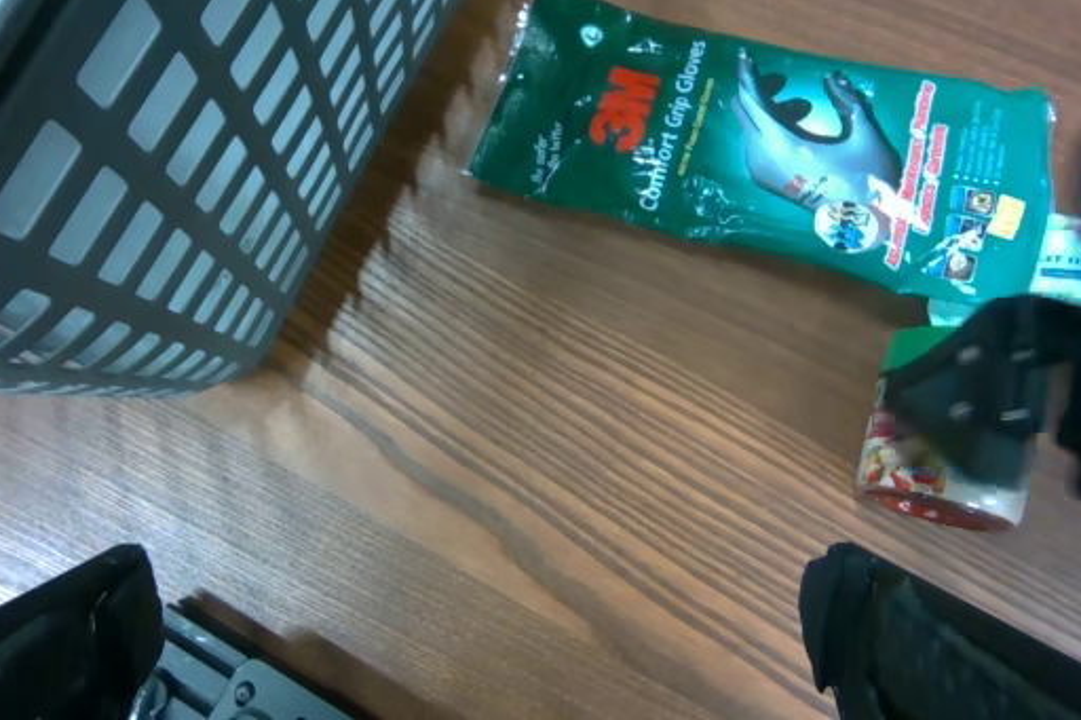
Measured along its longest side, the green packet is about 11.7 inches.
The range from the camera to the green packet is 14.4 inches.
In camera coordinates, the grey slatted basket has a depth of 7.0 inches.
